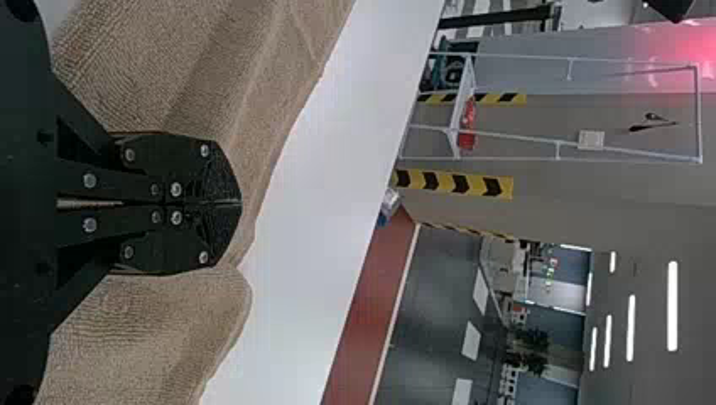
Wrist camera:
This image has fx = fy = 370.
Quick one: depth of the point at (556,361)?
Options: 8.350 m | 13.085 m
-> 13.085 m
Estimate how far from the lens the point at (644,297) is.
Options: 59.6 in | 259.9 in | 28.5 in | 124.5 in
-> 259.9 in
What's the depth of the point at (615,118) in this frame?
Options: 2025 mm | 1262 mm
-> 2025 mm
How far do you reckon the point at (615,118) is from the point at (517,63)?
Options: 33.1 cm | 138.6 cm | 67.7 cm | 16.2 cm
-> 67.7 cm
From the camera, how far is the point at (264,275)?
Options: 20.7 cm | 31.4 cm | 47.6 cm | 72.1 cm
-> 31.4 cm
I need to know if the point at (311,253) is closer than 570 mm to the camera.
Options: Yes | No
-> Yes
